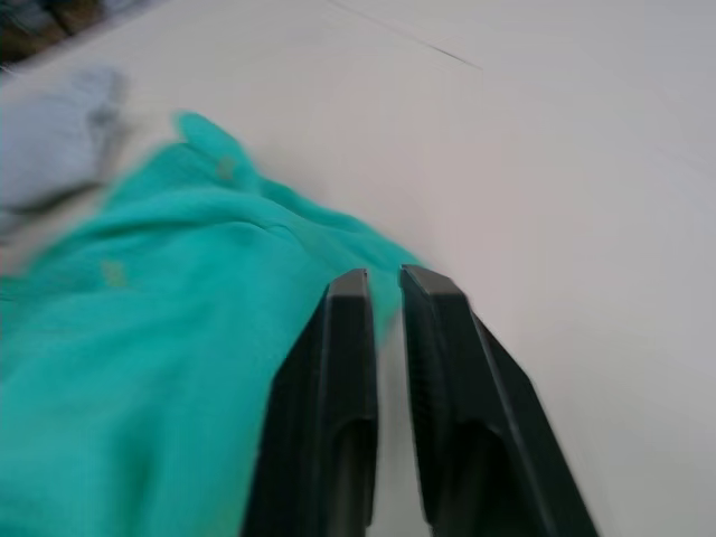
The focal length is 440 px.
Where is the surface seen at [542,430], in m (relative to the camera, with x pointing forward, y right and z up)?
(0.060, 0.025, -0.023)

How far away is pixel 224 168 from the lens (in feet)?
0.675

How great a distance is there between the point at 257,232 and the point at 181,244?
0.040 meters

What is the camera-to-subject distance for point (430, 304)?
0.074 meters

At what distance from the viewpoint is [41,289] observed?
0.202m

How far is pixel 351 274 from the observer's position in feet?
0.293

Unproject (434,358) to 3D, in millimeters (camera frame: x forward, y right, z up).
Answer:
(67, 12, -14)

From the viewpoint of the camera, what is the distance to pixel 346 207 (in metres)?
0.200

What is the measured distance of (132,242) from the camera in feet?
0.637

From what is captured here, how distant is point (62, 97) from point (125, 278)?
0.307m

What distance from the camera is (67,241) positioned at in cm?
20.9

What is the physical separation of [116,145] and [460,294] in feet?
1.033

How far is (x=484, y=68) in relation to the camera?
0.254 metres

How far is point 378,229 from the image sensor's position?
183 mm

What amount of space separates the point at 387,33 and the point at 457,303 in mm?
309

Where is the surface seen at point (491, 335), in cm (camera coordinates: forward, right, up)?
(7.2, 2.2, -1.1)
